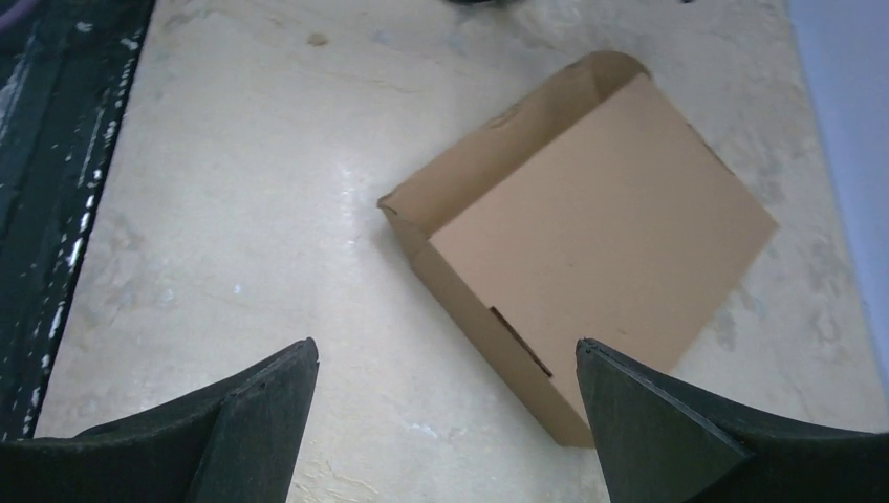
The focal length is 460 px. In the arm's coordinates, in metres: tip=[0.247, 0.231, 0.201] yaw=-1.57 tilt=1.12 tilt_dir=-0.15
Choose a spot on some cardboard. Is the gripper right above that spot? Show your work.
Cardboard: pixel (582, 227)
Going straight down, the gripper lands at: (374, 366)
Gap right in the picture ~ 0.140 m
Gap up in the picture ~ 0.098 m
Picture right, in the arm's axes = (cos(yaw), sin(yaw)) = (cos(-1.57), sin(-1.57)) = (0.001, -1.000)
Picture up, in the arm's axes = (-sin(yaw), cos(yaw)) = (1.000, 0.001)
Move = gap right * picture right + gap up * picture up = 0.140 * (0.001, -1.000) + 0.098 * (1.000, 0.001) = (0.098, -0.140) m
Target = tip + move = (0.247, 0.231) + (0.098, -0.140) = (0.345, 0.091) m
Distance to move = sqrt(0.098**2 + (-0.140)**2) = 0.171 m
Lined up (within 0.02 m)? 0.171 >= 0.02, so no
